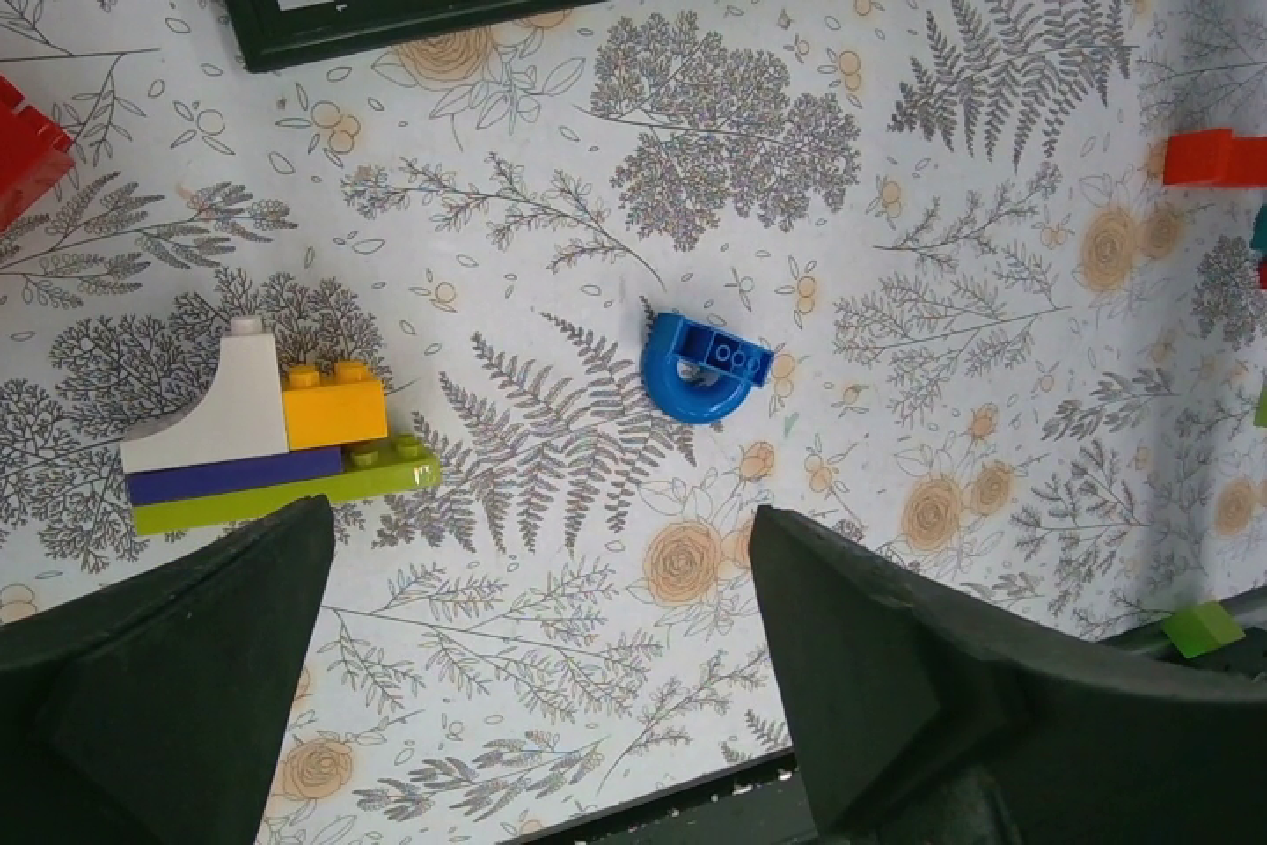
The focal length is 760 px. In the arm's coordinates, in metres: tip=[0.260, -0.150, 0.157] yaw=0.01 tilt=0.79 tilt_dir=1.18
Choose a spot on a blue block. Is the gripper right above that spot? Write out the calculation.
Blue block: at (190, 483)
Going straight down, the gripper lands at: (401, 421)
Error right in the image ~ -0.071 m
Error up in the image ~ -0.011 m
Image right, in the arm's axes = (cos(yaw), sin(yaw)) = (cos(0.01), sin(0.01)) = (1.000, 0.010)
Image up, in the arm's axes = (-sin(yaw), cos(yaw)) = (-0.010, 1.000)
Move = error right * image right + error up * image up = -0.071 * (1.000, 0.010) + (-0.011) * (-0.010, 1.000) = (-0.071, -0.012) m
Target = tip + move = (0.260, -0.150) + (-0.071, -0.012) = (0.189, -0.162) m
Distance to move = sqrt((-0.071)**2 + (-0.012)**2) = 0.072 m
Lined up (within 0.02 m)? 0.072 >= 0.02, so no
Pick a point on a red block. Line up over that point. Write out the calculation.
Red block: at (1216, 159)
Going straight down, the gripper lands at: (401, 421)
Error right in the image ~ 0.413 m
Error up in the image ~ 0.117 m
Image right, in the arm's axes = (cos(yaw), sin(yaw)) = (cos(0.01), sin(0.01)) = (1.000, 0.010)
Image up, in the arm's axes = (-sin(yaw), cos(yaw)) = (-0.010, 1.000)
Move = error right * image right + error up * image up = 0.413 * (1.000, 0.010) + 0.117 * (-0.010, 1.000) = (0.412, 0.121) m
Target = tip + move = (0.260, -0.150) + (0.412, 0.121) = (0.672, -0.029) m
Distance to move = sqrt(0.412**2 + 0.121**2) = 0.429 m
Lined up before moving (within 0.02 m)? 0.429 >= 0.02, so no
